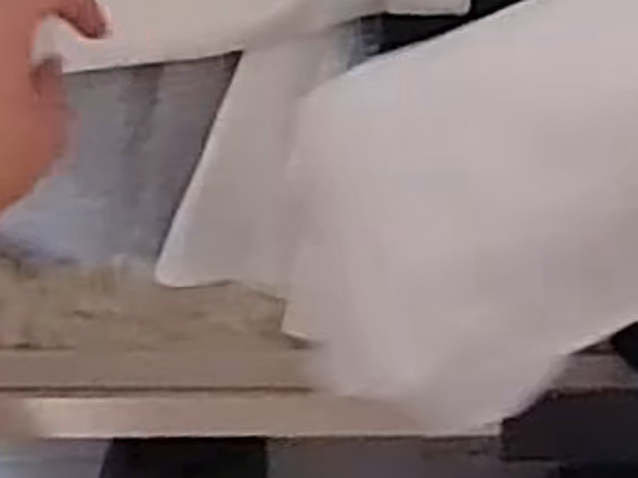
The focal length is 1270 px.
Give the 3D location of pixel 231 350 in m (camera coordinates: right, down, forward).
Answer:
(-0.046, 0.058, 0.668)

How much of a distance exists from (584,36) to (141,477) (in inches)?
19.55

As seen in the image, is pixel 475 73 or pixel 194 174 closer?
pixel 475 73

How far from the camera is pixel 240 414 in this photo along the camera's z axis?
582 millimetres

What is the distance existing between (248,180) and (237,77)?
5.2 centimetres

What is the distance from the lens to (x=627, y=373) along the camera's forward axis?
2.114ft

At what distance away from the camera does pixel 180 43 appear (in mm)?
602

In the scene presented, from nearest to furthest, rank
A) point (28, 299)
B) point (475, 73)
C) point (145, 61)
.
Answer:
point (475, 73) → point (145, 61) → point (28, 299)

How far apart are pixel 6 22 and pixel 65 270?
0.736 feet

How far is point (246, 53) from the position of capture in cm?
61.0

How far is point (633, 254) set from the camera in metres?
0.483

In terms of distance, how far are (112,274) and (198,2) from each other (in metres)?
0.152

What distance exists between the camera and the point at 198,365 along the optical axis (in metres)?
0.671

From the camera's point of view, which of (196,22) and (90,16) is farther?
(196,22)

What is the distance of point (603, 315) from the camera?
51.2 cm

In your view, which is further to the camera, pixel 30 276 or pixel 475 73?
pixel 30 276

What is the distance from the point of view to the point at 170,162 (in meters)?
0.621

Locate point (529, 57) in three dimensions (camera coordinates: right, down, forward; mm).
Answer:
(70, -60, 422)

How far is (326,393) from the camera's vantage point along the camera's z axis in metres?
0.557

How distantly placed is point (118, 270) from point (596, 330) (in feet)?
0.848

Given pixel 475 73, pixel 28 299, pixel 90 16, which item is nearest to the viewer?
pixel 475 73

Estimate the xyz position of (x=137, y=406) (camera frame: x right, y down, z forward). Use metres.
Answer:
(-0.083, 0.077, 0.590)

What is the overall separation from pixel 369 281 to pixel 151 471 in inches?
13.86
